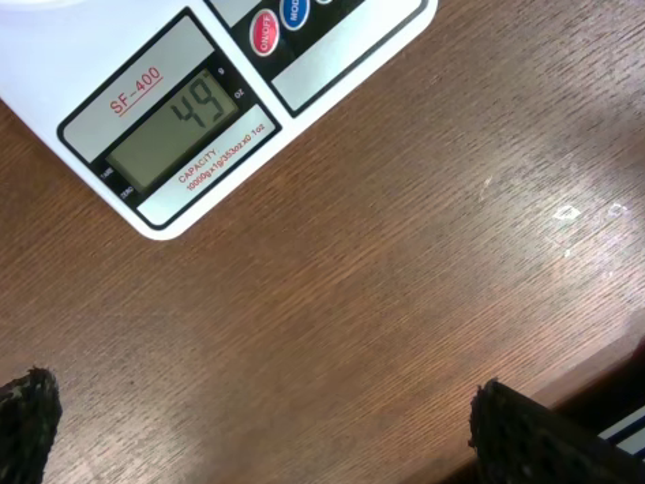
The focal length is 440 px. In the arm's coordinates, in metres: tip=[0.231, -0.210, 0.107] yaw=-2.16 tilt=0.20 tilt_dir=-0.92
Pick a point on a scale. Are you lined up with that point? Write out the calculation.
Scale: pixel (183, 123)
Going straight down, the gripper lands at: (255, 250)
Gap right in the image ≈ -0.029 m
Gap up in the image ≈ 0.058 m
Image right, in the arm's axes = (cos(yaw), sin(yaw)) = (cos(-2.16), sin(-2.16)) = (-0.556, -0.831)
Image up, in the arm's axes = (-sin(yaw), cos(yaw)) = (0.831, -0.556)
Move = gap right * image right + gap up * image up = -0.029 * (-0.556, -0.831) + 0.058 * (0.831, -0.556) = (0.064, -0.008) m
Goal = tip + move = (0.231, -0.210) + (0.064, -0.008) = (0.295, -0.218) m
Length of the move = sqrt(0.064^2 + (-0.008)^2) = 0.064 m
Lined up (within 0.02 m)? 0.064 >= 0.02, so no
